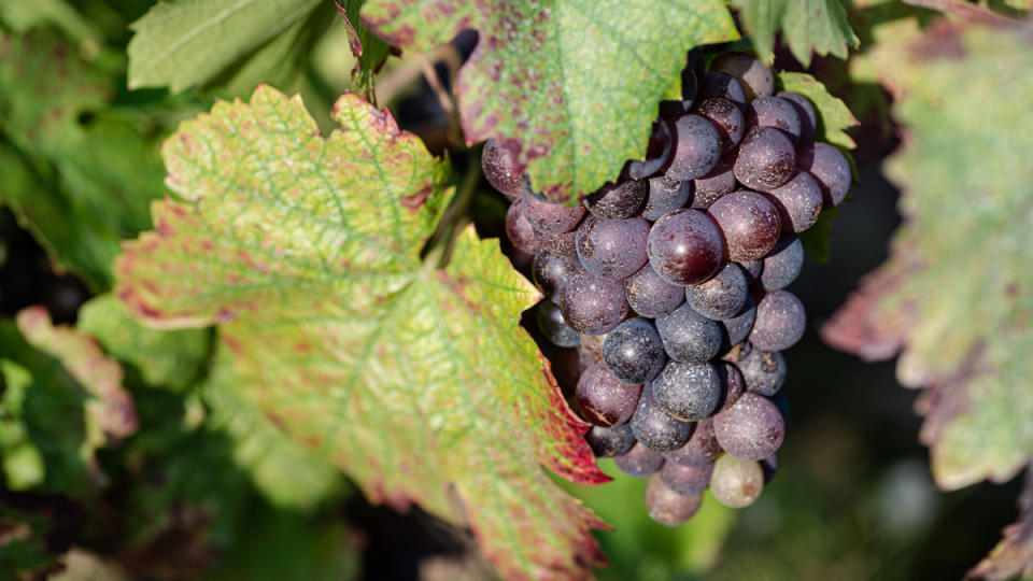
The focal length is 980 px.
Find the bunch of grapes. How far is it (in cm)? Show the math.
Location: (687, 282)
Edge pixels: (651, 514), (719, 56)
Apparent span = √((719 - 651)² + (514 - 56)²) = 463 px
Physical span ≈ 10.0 cm
Distance = focal length · physical span / apparent span = 980 · 10.0 / 463 = 21.2 cm
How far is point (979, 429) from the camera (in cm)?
25.1
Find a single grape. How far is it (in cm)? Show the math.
Location: (685, 246)
Edge pixels: (650, 230), (720, 265)
Apparent span = √((720 - 650)² + (265 - 230)²) = 78 px
Physical span ≈ 1.6 cm
Distance = focal length · physical span / apparent span = 980 · 1.6 / 78 = 20.1 cm
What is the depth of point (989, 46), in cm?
25.2
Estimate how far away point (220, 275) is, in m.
0.26
